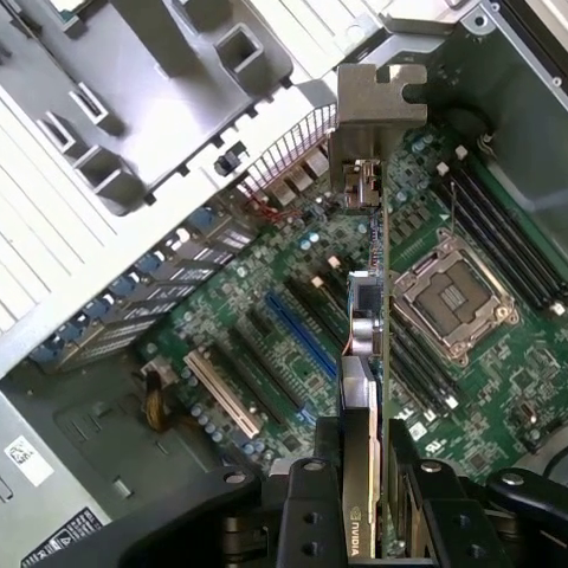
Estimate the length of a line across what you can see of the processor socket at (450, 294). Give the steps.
Actual size ≈ 8.2 cm
Endpoints: (418, 261), (488, 332)
Size in pixels = √((488 − 418)² + (332 − 261)²) = 100 px
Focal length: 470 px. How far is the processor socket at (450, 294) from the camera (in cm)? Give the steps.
Distance = focal length × actual size / size in pixels = 470 × 8.2 / 100 = 38.5 cm
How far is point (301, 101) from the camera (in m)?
0.24
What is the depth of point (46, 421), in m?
0.26
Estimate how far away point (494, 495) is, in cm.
10.6
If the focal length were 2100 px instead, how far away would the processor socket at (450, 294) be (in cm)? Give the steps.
Distance = focal length × actual size / size in pixels = 2100 × 8.2 / 100 = 172.2 cm
